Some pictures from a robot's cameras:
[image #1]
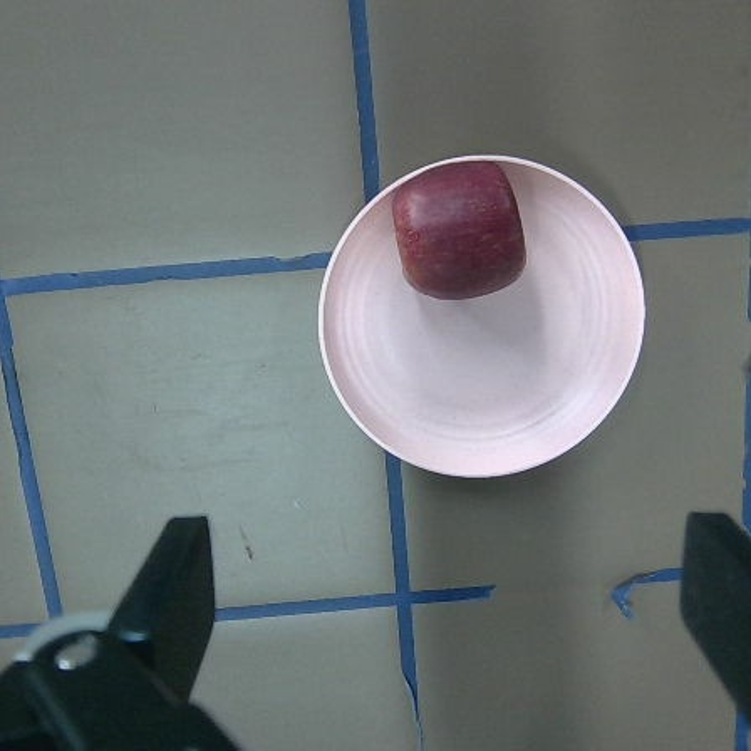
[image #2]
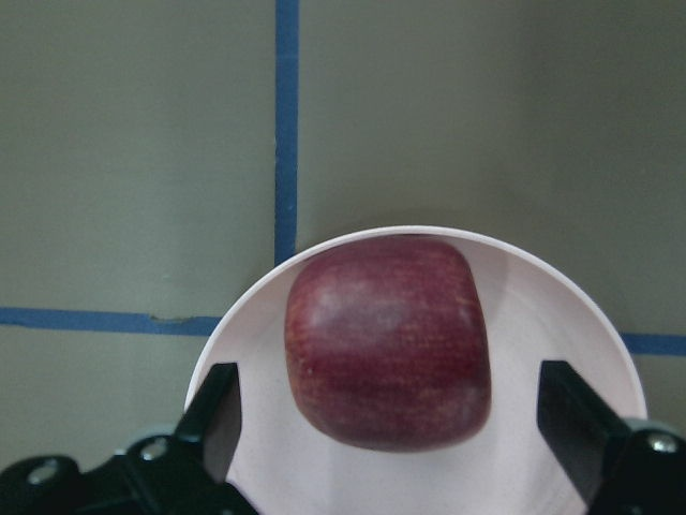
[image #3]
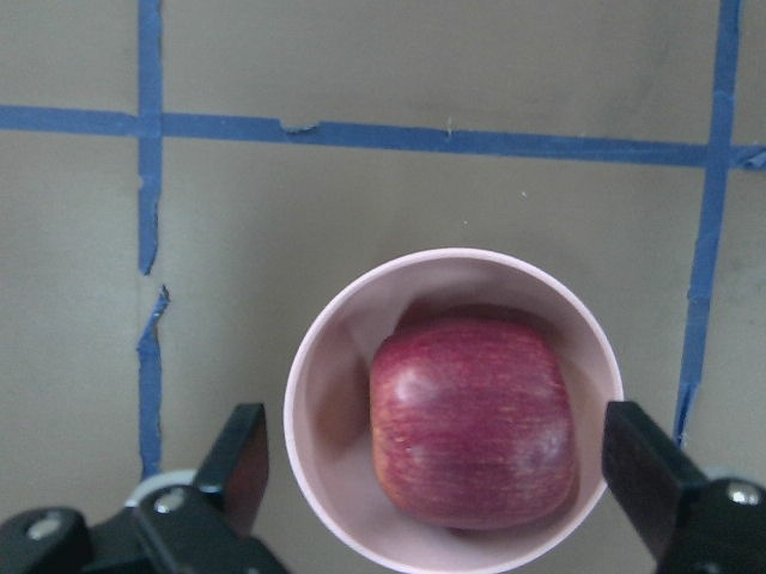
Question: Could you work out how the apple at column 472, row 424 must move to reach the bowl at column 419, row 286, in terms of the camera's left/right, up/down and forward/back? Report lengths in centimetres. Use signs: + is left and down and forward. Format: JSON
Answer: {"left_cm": 1.5, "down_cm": -4.5, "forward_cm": 3.9}

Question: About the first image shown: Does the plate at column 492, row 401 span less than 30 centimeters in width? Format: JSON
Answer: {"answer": true}

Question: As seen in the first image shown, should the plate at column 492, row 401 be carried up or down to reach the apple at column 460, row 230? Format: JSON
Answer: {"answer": "up"}

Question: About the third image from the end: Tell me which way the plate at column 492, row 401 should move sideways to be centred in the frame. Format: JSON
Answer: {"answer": "left"}

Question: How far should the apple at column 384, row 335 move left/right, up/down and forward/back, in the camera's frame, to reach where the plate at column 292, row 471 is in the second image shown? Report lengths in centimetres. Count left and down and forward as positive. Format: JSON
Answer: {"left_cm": 3.8, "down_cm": 7.9, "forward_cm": 9.0}

